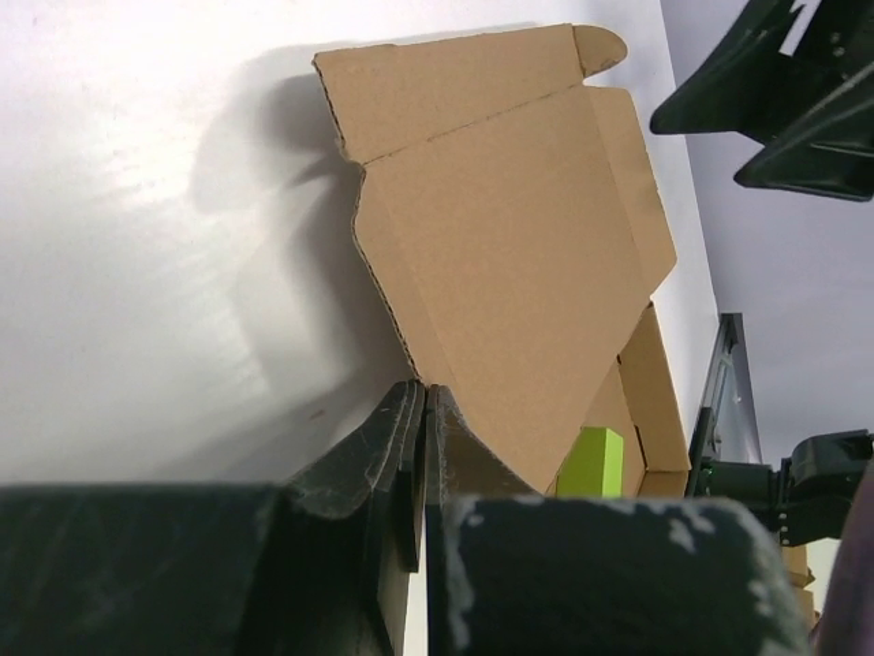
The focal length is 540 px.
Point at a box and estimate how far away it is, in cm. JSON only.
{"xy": [511, 231], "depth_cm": 20.3}
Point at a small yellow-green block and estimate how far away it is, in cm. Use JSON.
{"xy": [590, 472], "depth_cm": 26.4}
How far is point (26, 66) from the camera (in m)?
0.102
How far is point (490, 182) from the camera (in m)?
0.196
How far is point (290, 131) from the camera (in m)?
0.152
